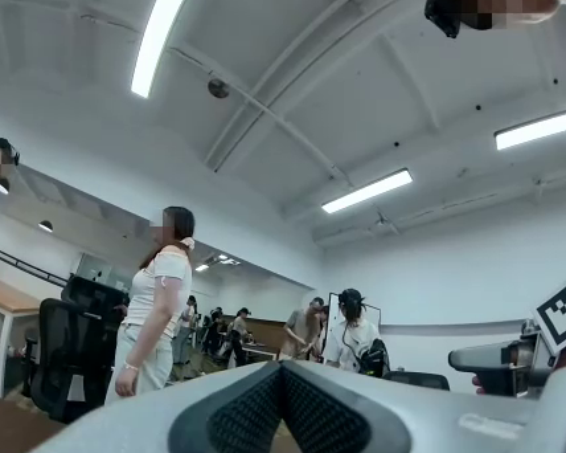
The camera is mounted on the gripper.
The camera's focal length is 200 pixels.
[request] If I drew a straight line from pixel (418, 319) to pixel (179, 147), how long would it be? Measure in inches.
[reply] 175.3 in.
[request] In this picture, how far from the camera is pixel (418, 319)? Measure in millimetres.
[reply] 2375 mm.
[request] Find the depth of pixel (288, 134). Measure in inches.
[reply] 102.8 in.
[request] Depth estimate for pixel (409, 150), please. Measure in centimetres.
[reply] 226.0 cm.
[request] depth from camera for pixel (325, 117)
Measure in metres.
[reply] 2.329 m.
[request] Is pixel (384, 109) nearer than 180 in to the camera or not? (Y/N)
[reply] Y.
